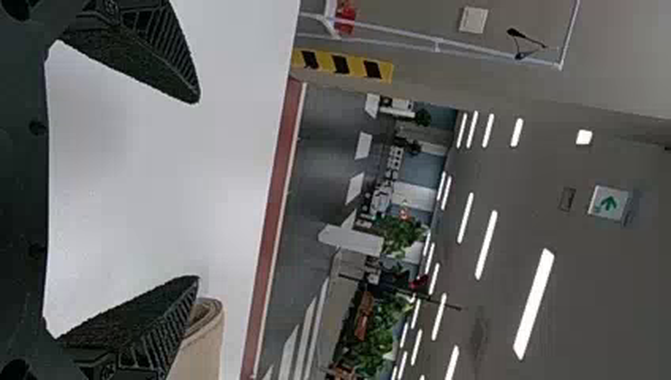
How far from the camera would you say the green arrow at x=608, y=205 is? 2.54 m.
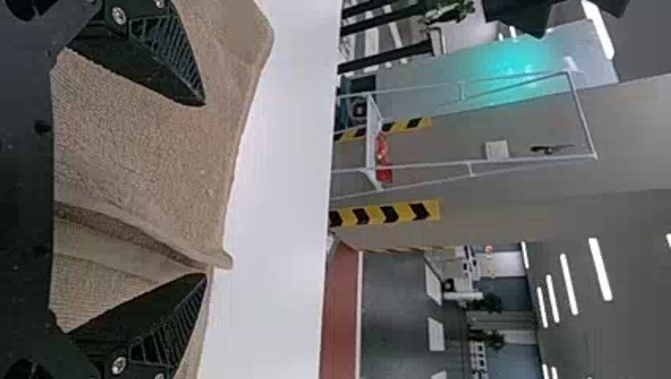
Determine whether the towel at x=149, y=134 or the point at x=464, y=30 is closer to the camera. The towel at x=149, y=134.
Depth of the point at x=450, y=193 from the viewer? 2.04 m.
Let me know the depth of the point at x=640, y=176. 1.69 m.
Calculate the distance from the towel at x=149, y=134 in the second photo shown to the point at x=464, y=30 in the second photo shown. 8.14 m.
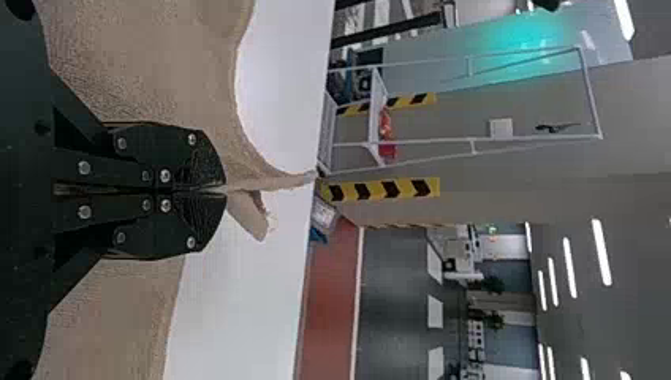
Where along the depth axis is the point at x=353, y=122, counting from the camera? 2.42 m.
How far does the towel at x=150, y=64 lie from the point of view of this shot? 0.26 m.
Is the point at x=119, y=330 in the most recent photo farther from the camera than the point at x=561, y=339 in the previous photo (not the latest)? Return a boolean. False
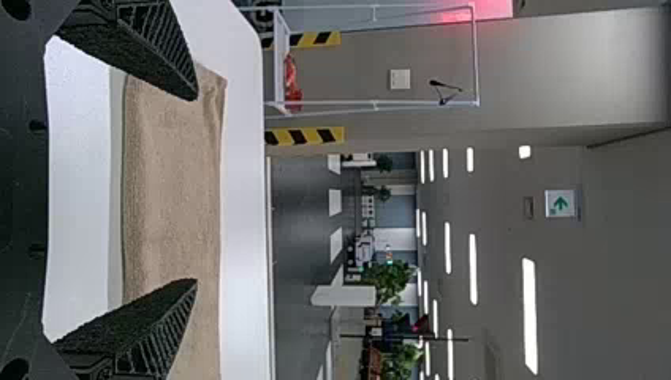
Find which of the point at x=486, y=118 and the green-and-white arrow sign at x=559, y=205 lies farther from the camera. The green-and-white arrow sign at x=559, y=205.
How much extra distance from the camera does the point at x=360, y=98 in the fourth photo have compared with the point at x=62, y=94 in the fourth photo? 1.91 m.
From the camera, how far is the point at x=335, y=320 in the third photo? 2.57 m.
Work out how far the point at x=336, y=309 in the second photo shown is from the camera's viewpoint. 2.53 m.
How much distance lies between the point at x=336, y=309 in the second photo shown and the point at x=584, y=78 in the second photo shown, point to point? 2.23 m.
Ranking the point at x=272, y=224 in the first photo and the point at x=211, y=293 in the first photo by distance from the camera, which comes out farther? The point at x=272, y=224 in the first photo.
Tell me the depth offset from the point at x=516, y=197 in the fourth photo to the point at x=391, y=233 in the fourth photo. 5.51 m.
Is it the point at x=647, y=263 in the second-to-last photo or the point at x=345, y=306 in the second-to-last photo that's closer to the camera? The point at x=345, y=306 in the second-to-last photo.
